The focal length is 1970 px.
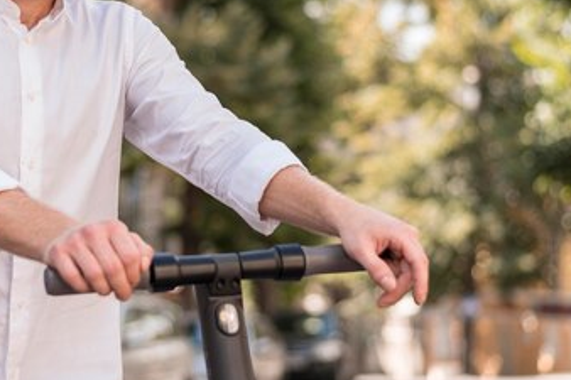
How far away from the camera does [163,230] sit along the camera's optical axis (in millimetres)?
33838

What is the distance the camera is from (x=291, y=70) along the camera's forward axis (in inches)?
1236

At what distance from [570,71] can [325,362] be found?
9.39 metres

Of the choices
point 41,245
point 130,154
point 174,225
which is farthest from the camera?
point 174,225

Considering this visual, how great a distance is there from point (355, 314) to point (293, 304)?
13.3 m

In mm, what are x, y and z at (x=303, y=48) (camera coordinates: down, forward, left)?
(-2567, 35677, -322)

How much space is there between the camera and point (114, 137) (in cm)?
267

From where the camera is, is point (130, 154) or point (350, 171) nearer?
point (130, 154)

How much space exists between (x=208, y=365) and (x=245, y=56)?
25.8 meters

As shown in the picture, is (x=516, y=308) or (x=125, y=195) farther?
(x=516, y=308)

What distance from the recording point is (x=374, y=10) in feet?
187

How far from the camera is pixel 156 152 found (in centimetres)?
278

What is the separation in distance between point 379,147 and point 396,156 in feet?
9.70

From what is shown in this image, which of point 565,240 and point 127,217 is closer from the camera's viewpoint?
point 127,217

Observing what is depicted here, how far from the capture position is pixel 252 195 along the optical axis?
253 centimetres

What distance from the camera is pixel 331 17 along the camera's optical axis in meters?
37.6

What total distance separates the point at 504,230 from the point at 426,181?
2.77m

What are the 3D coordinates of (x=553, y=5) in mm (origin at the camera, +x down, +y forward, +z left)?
(-2290, 24582, -3329)

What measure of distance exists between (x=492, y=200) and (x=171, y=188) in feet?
73.8

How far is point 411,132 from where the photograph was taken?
2336 inches

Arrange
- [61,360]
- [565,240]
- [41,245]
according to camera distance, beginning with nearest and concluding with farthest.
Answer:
1. [41,245]
2. [61,360]
3. [565,240]

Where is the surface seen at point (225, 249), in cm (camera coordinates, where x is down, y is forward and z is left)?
(99, 3316, 101)

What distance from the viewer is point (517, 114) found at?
51.7 meters
